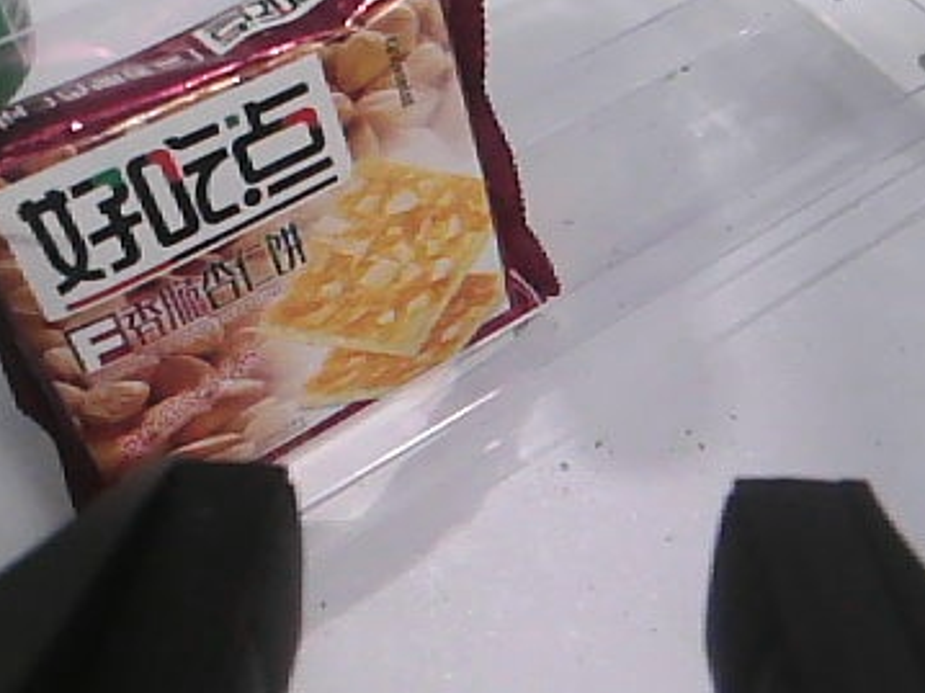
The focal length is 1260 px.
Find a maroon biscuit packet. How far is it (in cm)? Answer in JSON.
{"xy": [212, 243], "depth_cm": 29.9}
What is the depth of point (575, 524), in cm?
35.9
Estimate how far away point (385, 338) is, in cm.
34.6
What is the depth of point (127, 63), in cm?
29.5
